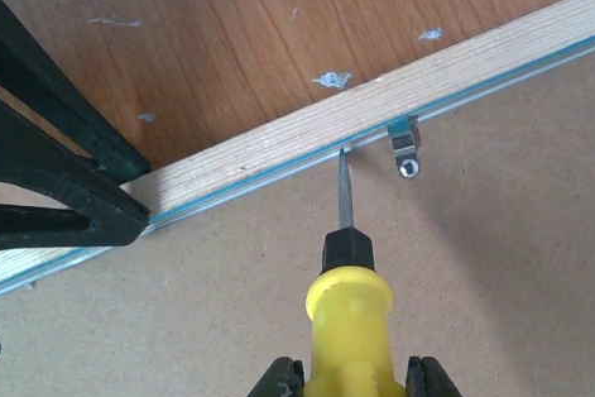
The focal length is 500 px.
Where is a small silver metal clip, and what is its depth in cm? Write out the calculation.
Pixel: (402, 130)
Edges: (400, 119), (412, 177)
Span in pixels = √((412 − 400)² + (177 − 119)²) = 59 px
Actual span ≈ 2.0 cm
Depth = focal length × actual span ÷ span in pixels = 500 × 2.0 ÷ 59 = 16.9 cm
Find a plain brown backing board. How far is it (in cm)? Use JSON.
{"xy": [562, 254], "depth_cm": 16.5}
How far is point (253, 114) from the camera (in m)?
0.181
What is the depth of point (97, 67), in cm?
18.4
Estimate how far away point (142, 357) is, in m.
0.175
